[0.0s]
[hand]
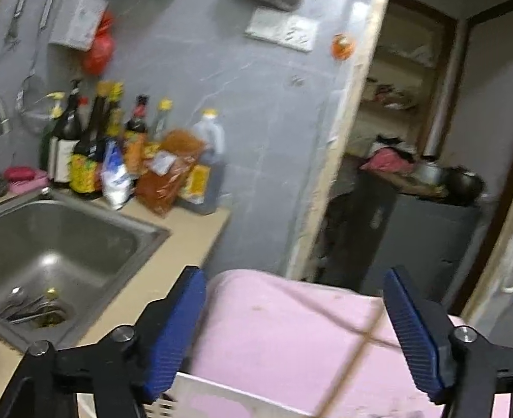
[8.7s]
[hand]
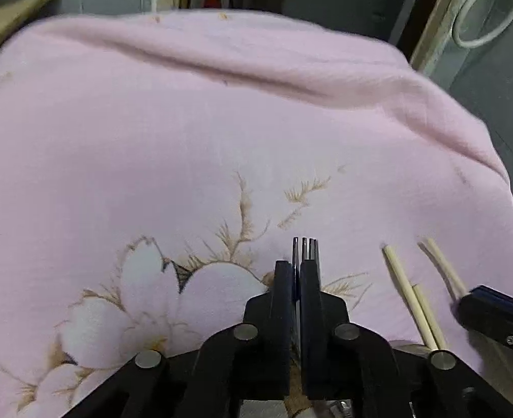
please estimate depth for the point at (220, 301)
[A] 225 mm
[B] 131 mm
B
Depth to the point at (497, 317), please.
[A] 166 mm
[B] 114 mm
B
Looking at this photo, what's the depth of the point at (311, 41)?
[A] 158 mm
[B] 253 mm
B
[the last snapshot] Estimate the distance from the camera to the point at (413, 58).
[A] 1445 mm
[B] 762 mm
B
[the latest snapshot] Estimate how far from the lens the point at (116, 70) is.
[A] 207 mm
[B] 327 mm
A
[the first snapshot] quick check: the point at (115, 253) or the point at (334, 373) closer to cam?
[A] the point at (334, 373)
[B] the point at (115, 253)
A
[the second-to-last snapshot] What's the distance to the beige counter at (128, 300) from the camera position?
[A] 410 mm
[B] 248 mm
A
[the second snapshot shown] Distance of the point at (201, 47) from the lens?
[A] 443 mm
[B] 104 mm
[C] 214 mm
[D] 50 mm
C
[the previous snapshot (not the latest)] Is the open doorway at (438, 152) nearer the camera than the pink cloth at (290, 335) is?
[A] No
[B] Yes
A
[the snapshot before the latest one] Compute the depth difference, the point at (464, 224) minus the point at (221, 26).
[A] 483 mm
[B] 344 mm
A
